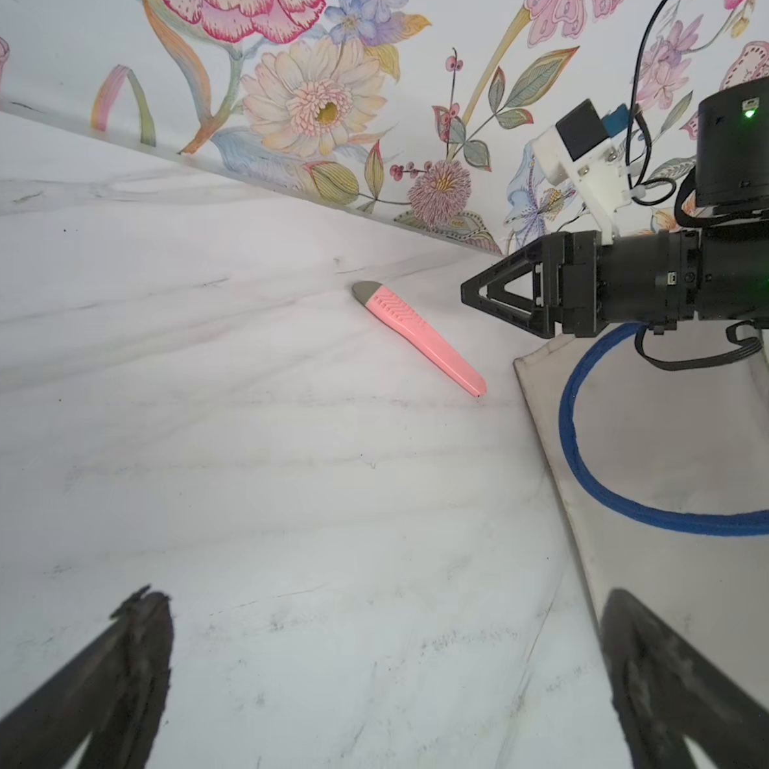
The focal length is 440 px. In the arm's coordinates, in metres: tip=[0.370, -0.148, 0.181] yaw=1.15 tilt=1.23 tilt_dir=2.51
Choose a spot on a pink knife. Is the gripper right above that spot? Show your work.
Pink knife: pixel (371, 292)
Going straight down, the gripper lands at: (216, 698)
Offset right in the image: about 0.065 m
Offset up in the image: about 0.291 m
Image right, in the arm's axes = (cos(yaw), sin(yaw)) = (cos(1.15), sin(1.15)) = (0.408, 0.913)
Image up, in the arm's axes = (-sin(yaw), cos(yaw)) = (-0.913, 0.408)
Move = offset right * image right + offset up * image up = 0.065 * (0.408, 0.913) + 0.291 * (-0.913, 0.408) = (-0.239, 0.178) m
New position = tip + move = (0.370, -0.148) + (-0.239, 0.178) = (0.131, 0.030) m
Distance to move = sqrt((-0.239)^2 + 0.178^2) = 0.298 m
Lined up (within 0.02 m)? 0.298 >= 0.02, so no
